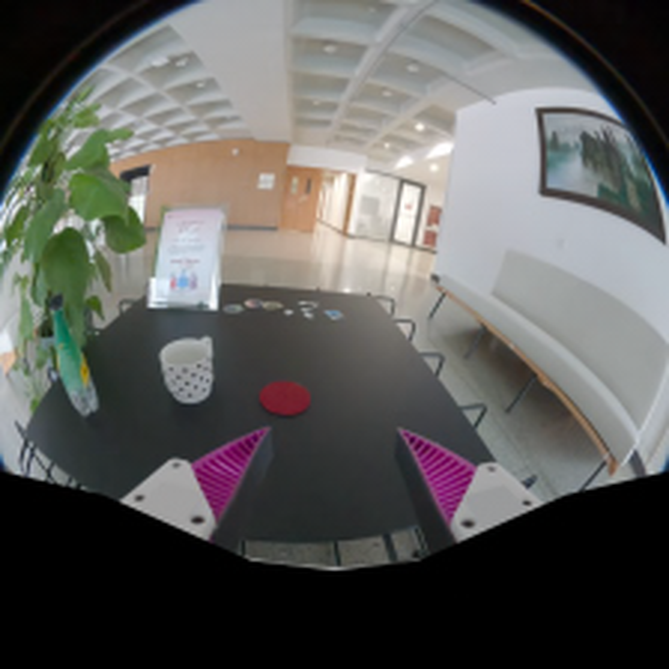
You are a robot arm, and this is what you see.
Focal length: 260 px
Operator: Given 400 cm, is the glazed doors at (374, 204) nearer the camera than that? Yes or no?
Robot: no
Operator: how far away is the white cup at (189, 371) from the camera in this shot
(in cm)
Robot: 34.7 cm.
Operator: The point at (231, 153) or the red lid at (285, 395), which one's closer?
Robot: The red lid at (285, 395).
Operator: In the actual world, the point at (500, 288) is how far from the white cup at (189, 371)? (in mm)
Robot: It comes to 2407 mm.
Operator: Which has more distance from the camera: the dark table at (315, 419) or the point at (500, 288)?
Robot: The point at (500, 288), it's more distant.
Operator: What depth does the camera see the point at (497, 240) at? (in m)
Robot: Around 2.224 m.
